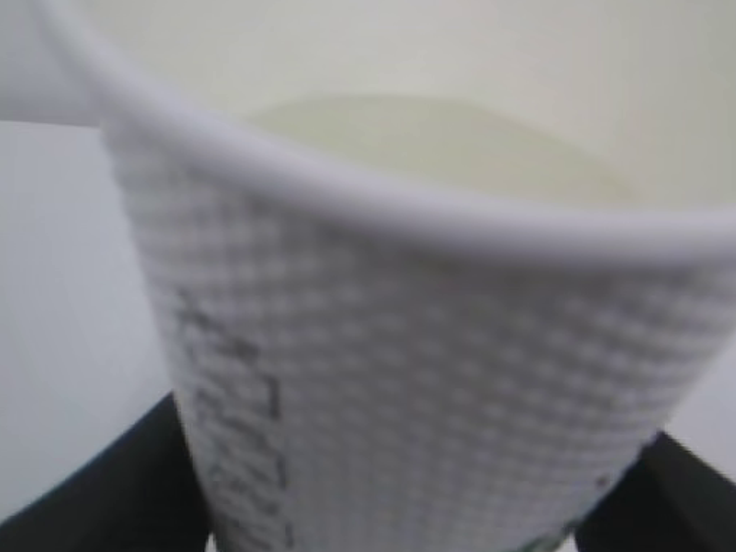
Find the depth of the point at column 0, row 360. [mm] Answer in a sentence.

The z-distance from the camera to the point at column 0, row 360 is 233 millimeters.

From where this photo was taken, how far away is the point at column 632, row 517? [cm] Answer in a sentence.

The point at column 632, row 517 lies at roughly 9 centimeters from the camera.

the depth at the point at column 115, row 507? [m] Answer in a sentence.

Seen from the camera, the point at column 115, row 507 lies at a depth of 0.08 meters.

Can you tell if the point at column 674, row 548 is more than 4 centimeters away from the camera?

yes

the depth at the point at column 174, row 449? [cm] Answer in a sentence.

From the viewpoint of this photo, the point at column 174, row 449 is 10 centimeters away.

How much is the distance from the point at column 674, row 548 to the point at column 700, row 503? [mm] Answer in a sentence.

A string stretched from the point at column 674, row 548 to the point at column 700, row 503 would measure 6 millimeters.

